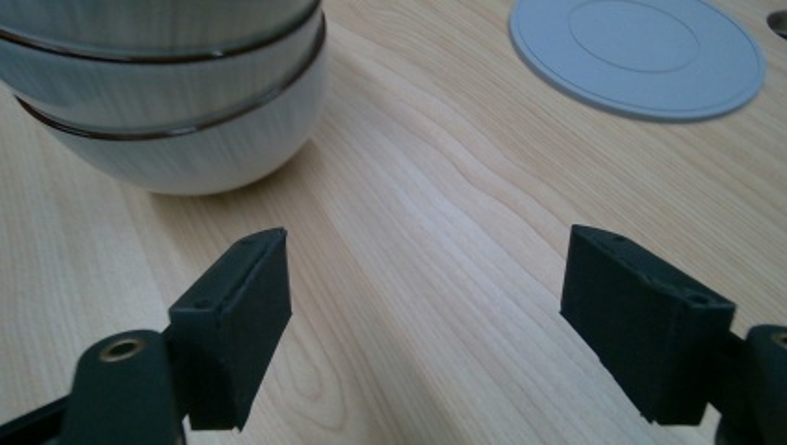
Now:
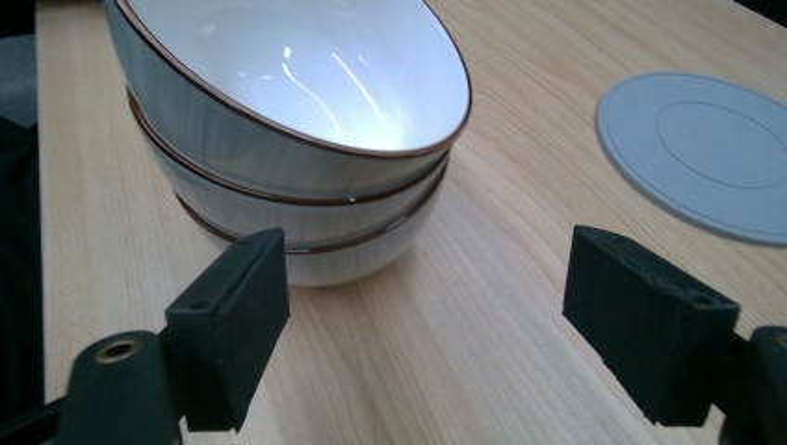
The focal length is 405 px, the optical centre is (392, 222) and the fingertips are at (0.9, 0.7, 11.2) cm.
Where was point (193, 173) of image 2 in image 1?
[7, 41]
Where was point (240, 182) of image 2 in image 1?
[68, 44]
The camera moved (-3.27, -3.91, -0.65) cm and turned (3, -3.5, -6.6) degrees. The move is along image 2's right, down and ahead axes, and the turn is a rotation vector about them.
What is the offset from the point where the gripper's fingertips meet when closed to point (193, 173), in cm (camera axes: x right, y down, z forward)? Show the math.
Match in image 1: (7, 41)
Lens distortion: too large to triangulate
Estimated depth ≈ 11.6 cm
Right of the camera = (x − centre x) × depth ÷ focal length = (193 − 392) × 11.6 ÷ 405 = -5.7 cm
Down from the camera = (y − centre y) × depth ÷ focal length = (173 − 222) × 11.6 ÷ 405 = -1.4 cm
Offset = (right, down, depth) − fingertips = (-5.7, -1.4, 11.6) − (0.9, 0.7, 11.2) = (-6.6, -2.1, 0.4) cm
If I closed now, would that point be between the fingertips? no
